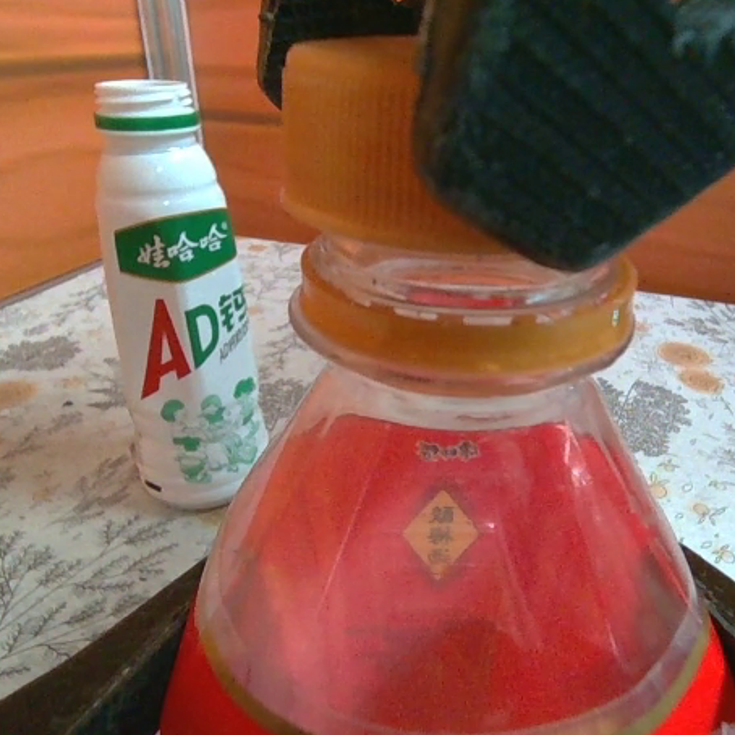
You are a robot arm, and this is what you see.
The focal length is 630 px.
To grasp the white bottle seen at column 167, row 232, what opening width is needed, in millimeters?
56
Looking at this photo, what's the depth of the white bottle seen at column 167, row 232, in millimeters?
259
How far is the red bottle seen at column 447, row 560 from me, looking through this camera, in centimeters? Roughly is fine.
7
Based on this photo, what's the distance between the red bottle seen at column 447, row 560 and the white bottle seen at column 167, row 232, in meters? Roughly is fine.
0.24
